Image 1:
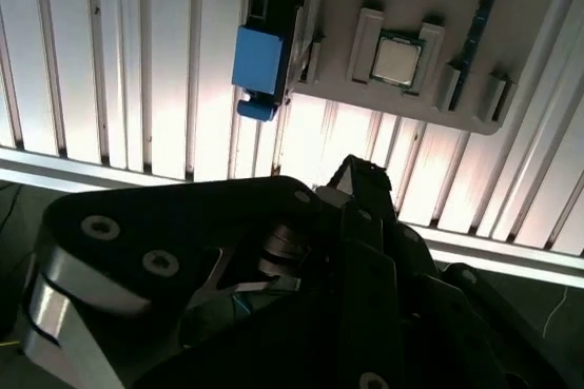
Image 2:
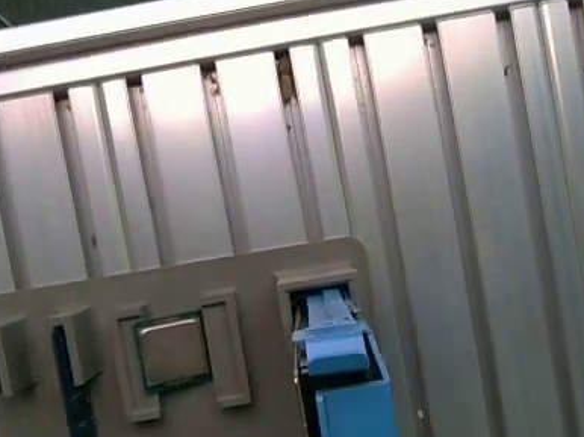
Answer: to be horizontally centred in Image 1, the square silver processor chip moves left.
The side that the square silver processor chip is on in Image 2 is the left.
